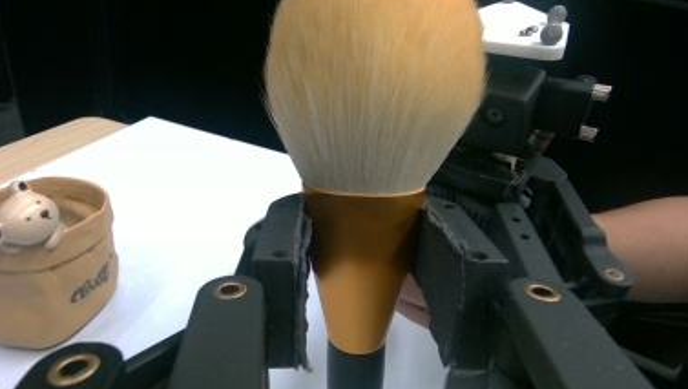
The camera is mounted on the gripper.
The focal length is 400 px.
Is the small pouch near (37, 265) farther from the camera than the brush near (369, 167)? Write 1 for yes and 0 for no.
1
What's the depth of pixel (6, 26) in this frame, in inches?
Somewhere near 44.0 inches.
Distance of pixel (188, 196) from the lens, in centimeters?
Somewhere near 40.5 centimeters.
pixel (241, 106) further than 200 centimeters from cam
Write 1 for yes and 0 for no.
0
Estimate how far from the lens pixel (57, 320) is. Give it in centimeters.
About 22.5 centimeters from the camera.
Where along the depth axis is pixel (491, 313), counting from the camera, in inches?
That's 2.6 inches.
